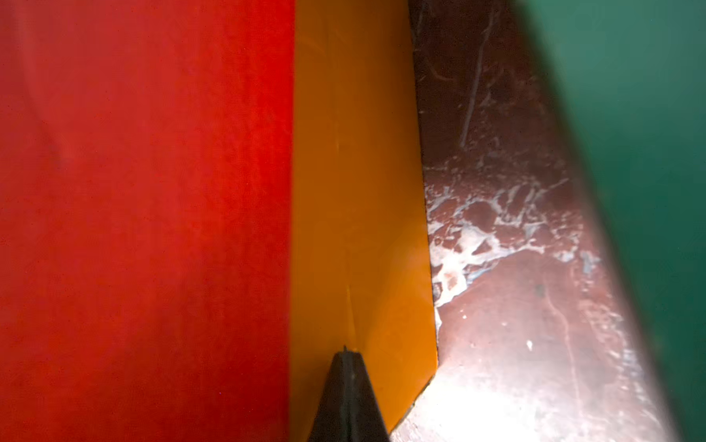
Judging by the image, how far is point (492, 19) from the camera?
0.14 metres

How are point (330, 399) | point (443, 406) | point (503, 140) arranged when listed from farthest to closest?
point (443, 406) > point (503, 140) > point (330, 399)

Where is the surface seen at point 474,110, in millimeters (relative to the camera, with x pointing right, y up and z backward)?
(68, 58, -150)

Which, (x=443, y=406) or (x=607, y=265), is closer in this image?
(x=607, y=265)

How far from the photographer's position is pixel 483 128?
14.7cm

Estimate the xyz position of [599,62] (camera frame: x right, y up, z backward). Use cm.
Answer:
(10.7, 6.4, -11.7)

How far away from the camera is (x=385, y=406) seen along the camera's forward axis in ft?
0.42

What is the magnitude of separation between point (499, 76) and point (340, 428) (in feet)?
0.53

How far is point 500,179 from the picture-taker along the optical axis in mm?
144

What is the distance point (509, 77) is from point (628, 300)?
0.357ft

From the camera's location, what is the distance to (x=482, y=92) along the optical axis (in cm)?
14.7

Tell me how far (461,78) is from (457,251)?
0.305 feet

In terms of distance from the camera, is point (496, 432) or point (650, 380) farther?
point (496, 432)

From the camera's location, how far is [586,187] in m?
0.12

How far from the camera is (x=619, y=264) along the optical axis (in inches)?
4.66

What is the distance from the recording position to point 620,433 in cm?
12.3

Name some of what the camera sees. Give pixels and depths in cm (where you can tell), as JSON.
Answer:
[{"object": "bottom orange box", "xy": [362, 186]}, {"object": "green box", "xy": [650, 124], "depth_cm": 11.0}]

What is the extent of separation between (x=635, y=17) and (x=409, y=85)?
0.10 meters
